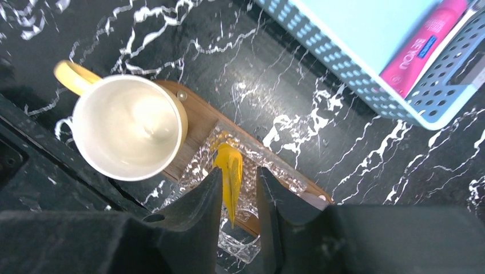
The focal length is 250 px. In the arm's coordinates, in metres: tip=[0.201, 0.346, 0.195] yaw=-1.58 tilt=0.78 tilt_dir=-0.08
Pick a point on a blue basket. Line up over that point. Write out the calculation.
Blue basket: pixel (435, 101)
Spot straight below the gripper: (236, 159)
Offset right in the picture ≈ 0.234 m
Offset up in the picture ≈ 0.049 m
Picture right, in the arm's axes = (cos(yaw), sin(yaw)) = (cos(-1.58), sin(-1.58)) = (-0.009, -1.000)
Picture up, in the arm's axes = (-sin(yaw), cos(yaw)) = (1.000, -0.009)
Move = offset right · picture right + offset up · picture up = 0.234 · (-0.009, -1.000) + 0.049 · (1.000, -0.009) = (0.047, -0.234) m
Goal = tip + move = (0.201, 0.346) + (0.047, -0.234) = (0.248, 0.112) m
Length of the move = √(0.047² + (-0.234)²) = 0.239 m
Lined up before the move (within 0.02 m)? 0.239 ≥ 0.02, so no
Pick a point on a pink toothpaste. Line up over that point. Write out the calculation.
Pink toothpaste: pixel (400, 73)
Spot straight below the gripper: (236, 159)
Offset right in the picture ≈ 0.214 m
Offset up in the picture ≈ 0.085 m
Picture right, in the arm's axes = (cos(yaw), sin(yaw)) = (cos(-1.58), sin(-1.58)) = (-0.009, -1.000)
Picture up, in the arm's axes = (-sin(yaw), cos(yaw)) = (1.000, -0.009)
Move = offset right · picture right + offset up · picture up = 0.214 · (-0.009, -1.000) + 0.085 · (1.000, -0.009) = (0.083, -0.215) m
Goal = tip + move = (0.201, 0.346) + (0.083, -0.215) = (0.284, 0.131) m
Length of the move = √(0.083² + (-0.215)²) = 0.230 m
Lined up before the move (within 0.02 m)? 0.230 ≥ 0.02, so no
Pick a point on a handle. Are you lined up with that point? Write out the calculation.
Handle: pixel (75, 76)
Spot straight below the gripper: (236, 159)
Offset right in the picture ≈ -0.122 m
Offset up in the picture ≈ 0.064 m
Picture right, in the arm's axes = (cos(yaw), sin(yaw)) = (cos(-1.58), sin(-1.58)) = (-0.009, -1.000)
Picture up, in the arm's axes = (-sin(yaw), cos(yaw)) = (1.000, -0.009)
Move = offset right · picture right + offset up · picture up = -0.122 · (-0.009, -1.000) + 0.064 · (1.000, -0.009) = (0.065, 0.121) m
Goal = tip + move = (0.201, 0.346) + (0.065, 0.121) = (0.266, 0.467) m
Length of the move = √(0.065² + 0.121²) = 0.137 m
Lined up (within 0.02 m)? 0.137 ≥ 0.02, so no
